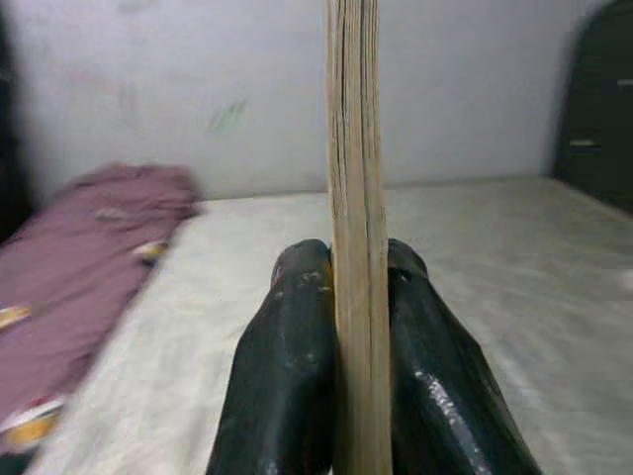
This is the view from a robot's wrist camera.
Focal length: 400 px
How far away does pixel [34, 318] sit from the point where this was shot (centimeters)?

77.2 centimeters

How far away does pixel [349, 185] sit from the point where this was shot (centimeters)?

6.8 centimeters

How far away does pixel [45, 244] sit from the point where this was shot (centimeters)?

101.9 centimeters

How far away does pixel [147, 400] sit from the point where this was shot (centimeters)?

59.6 centimeters

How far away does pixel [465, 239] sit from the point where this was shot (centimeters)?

100.0 centimeters

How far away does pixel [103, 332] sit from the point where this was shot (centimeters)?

73.6 centimeters

